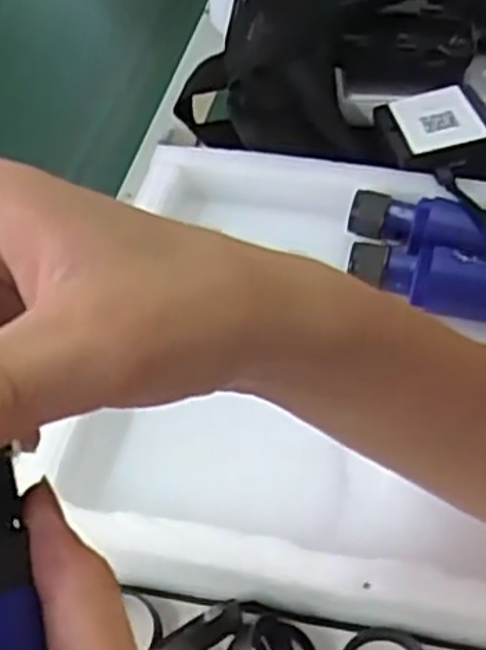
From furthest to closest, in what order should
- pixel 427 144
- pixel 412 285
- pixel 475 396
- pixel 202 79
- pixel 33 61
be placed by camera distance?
pixel 33 61, pixel 202 79, pixel 427 144, pixel 412 285, pixel 475 396

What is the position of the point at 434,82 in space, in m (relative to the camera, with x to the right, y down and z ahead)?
(0.136, -0.171, 0.602)

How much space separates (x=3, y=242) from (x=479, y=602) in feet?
0.89

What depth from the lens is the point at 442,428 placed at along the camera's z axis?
291 millimetres

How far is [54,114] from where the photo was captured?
0.99 m

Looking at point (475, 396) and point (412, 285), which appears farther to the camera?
point (412, 285)

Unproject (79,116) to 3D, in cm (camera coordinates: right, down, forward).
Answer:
(-18.7, -23.8, 99.8)

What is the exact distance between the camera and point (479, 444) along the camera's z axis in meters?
0.30

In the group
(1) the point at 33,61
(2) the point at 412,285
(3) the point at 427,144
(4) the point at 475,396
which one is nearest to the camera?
(4) the point at 475,396

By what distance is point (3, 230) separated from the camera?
199mm

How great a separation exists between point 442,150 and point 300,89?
127mm

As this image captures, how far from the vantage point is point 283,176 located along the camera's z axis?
0.55 m

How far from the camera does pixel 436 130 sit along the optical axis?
1.838 ft

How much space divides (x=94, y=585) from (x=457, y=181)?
1.338ft

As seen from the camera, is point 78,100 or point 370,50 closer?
point 370,50

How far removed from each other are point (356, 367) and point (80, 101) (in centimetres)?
81.2

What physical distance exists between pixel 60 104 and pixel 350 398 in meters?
0.81

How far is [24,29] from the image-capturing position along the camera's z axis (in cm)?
95.4

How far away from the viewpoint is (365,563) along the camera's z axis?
373 millimetres

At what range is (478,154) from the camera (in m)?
0.57

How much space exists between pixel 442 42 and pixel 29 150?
0.55 metres

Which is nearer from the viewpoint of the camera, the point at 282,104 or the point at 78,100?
the point at 282,104

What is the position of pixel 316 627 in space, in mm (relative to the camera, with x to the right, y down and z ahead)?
(36, 145, 393)
